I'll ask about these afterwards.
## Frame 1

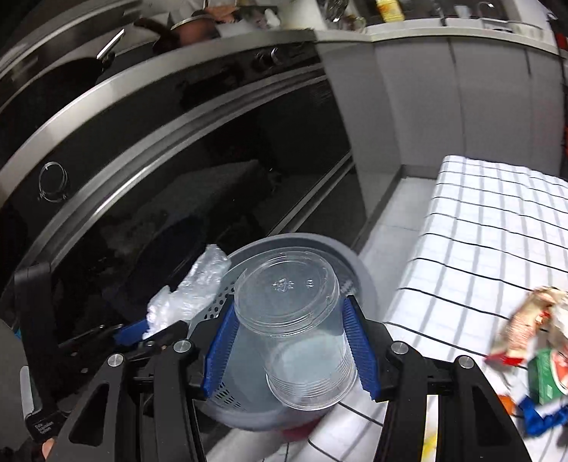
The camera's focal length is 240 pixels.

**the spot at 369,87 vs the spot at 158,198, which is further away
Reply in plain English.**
Between the spot at 369,87 and the spot at 158,198, the greater distance from the camera belongs to the spot at 369,87.

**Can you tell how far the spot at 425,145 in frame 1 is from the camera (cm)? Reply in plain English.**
The z-distance from the camera to the spot at 425,145 in frame 1 is 92.6 cm.

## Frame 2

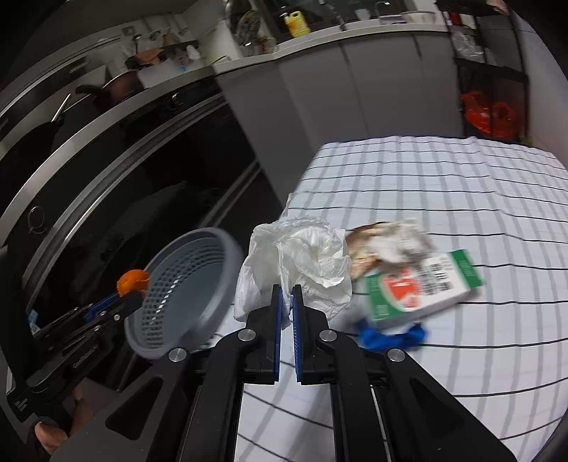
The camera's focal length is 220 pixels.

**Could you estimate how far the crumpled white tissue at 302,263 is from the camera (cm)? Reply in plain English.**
The camera sees the crumpled white tissue at 302,263 at a depth of 12.9 cm.

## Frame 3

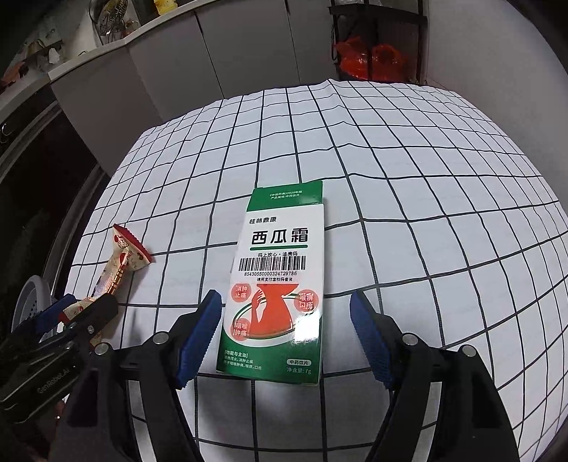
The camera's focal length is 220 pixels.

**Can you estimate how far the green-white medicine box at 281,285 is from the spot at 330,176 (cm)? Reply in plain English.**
The real-world distance between the spot at 330,176 and the green-white medicine box at 281,285 is approximately 10.7 cm.

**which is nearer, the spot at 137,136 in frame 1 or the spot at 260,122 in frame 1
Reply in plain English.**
When the spot at 137,136 in frame 1 and the spot at 260,122 in frame 1 are compared by distance to the camera, the closer is the spot at 137,136 in frame 1.

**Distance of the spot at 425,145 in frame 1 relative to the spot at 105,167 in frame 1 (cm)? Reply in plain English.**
A string stretched from the spot at 105,167 in frame 1 to the spot at 425,145 in frame 1 would measure 118.7 cm.

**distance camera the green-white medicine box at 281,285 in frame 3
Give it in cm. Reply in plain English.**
Measured from the camera, the green-white medicine box at 281,285 in frame 3 is 10.4 cm away.

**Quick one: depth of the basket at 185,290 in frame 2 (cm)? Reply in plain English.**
The picture puts the basket at 185,290 in frame 2 at a depth of 45.8 cm.

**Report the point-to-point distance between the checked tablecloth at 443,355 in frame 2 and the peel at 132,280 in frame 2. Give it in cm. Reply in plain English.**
The vector from the checked tablecloth at 443,355 in frame 2 to the peel at 132,280 in frame 2 has a length of 29.4 cm.

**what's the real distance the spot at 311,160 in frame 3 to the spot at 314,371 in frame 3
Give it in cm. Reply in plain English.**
The straight-line distance between the spot at 311,160 in frame 3 and the spot at 314,371 in frame 3 is 16.9 cm.

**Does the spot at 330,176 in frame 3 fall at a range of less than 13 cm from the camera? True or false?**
False

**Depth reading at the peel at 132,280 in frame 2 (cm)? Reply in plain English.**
From the look of it, the peel at 132,280 in frame 2 is 16.6 cm from the camera.

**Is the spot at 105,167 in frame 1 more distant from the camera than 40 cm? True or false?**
False

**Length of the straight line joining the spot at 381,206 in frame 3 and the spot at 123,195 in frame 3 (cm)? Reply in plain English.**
The distance separating the spot at 381,206 in frame 3 and the spot at 123,195 in frame 3 is roughly 30.2 cm.

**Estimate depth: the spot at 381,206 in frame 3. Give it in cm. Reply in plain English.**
The range from the camera to the spot at 381,206 in frame 3 is 15.1 cm.

